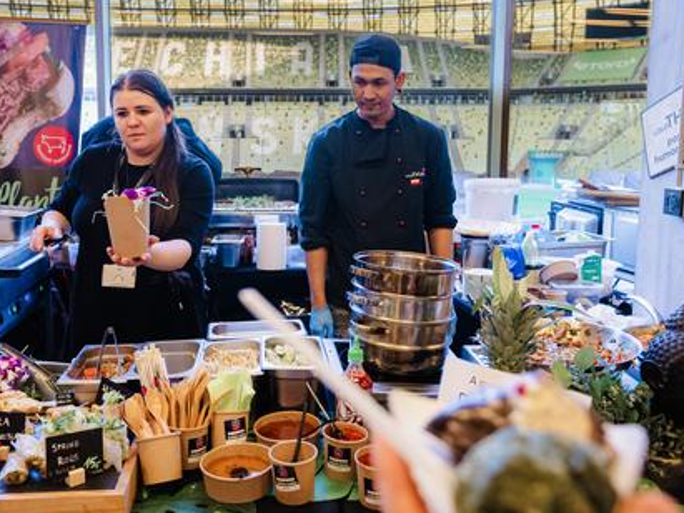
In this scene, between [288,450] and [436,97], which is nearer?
[288,450]

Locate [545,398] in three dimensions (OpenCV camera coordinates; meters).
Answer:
(0.18, 0.12, 0.53)

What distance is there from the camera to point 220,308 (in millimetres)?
4092

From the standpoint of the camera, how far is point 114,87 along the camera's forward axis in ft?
8.39

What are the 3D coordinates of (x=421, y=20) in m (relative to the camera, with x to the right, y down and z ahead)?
(0.74, -2.16, 5.52)

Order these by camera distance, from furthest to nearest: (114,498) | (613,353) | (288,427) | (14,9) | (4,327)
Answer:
(14,9)
(4,327)
(613,353)
(288,427)
(114,498)

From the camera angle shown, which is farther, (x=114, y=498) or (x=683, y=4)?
(x=683, y=4)

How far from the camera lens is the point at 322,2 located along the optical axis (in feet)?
17.5

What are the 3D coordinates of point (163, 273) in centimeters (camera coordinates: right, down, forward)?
(-74, 7, 262)

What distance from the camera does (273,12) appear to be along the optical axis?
5321mm

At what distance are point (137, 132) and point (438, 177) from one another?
1353 millimetres

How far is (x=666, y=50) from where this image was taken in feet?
9.30

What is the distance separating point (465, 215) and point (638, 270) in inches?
54.9

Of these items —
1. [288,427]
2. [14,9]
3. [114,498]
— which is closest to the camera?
[114,498]

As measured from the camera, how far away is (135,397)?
58.1 inches

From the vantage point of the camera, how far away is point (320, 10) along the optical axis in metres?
5.34

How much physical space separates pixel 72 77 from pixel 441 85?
2.92 meters

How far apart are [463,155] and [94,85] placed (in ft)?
9.86

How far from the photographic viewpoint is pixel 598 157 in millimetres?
5479

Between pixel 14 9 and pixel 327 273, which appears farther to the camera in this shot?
pixel 14 9

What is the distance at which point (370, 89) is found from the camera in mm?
2653

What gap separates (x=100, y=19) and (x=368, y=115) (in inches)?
116

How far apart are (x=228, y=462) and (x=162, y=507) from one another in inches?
6.4
